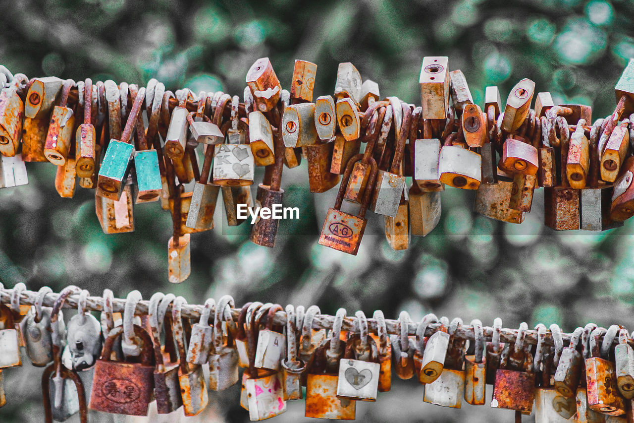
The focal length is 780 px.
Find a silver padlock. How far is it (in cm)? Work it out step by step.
Location: (83, 336)
Edges: (83, 289), (84, 370)
Apparent size = √((84 − 83)² + (370 − 289)²) = 81 px
Real size ≈ 6.0 cm
Depth = focal length × real size / apparent size = 780 × 6.0 / 81 = 57.8 cm
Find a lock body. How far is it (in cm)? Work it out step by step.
Location: (326, 398)
Edges: (306, 379), (353, 419)
Apparent size = √((353 − 306)² + (419 − 379)²) = 62 px
Real size ≈ 4.6 cm
Depth = focal length × real size / apparent size = 780 × 4.6 / 62 = 57.9 cm
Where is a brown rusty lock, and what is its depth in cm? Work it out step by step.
Location: (124, 378)
Edges: (115, 413), (135, 325)
Apparent size = √((135 − 115)² + (413 − 325)²) = 90 px
Real size ≈ 6.7 cm
Depth = focal length × real size / apparent size = 780 × 6.7 / 90 = 58.1 cm
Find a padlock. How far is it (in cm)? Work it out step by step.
Location: (163, 368)
Edges: (153, 294), (169, 411)
Apparent size = √((169 − 153)² + (411 − 294)²) = 118 px
Real size ≈ 8.7 cm
Depth = focal length × real size / apparent size = 780 × 8.7 / 118 = 57.5 cm
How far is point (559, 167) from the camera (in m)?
0.519
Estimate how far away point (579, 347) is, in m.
0.551
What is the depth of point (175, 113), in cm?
53.2
